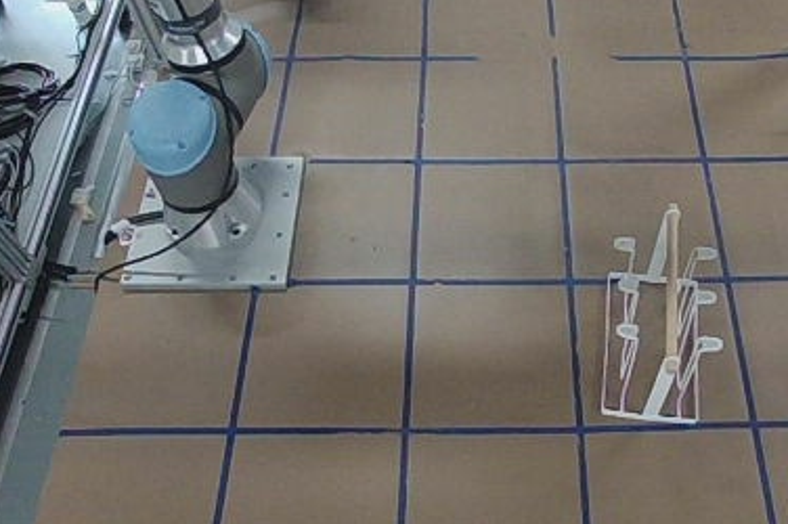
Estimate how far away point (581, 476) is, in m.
1.025
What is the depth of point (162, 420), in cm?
106.7
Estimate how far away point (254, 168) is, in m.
1.275
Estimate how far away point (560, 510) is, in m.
1.005
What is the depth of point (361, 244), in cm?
121.8
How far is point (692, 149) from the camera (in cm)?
130.7
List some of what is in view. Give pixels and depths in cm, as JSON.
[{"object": "white wire cup rack", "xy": [648, 315], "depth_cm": 114.5}]
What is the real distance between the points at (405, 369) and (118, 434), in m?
0.400
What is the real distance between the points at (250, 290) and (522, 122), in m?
0.543
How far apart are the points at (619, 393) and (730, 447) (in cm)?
16.4
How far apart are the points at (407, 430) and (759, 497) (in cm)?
47.4
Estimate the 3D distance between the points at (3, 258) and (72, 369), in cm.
103.0
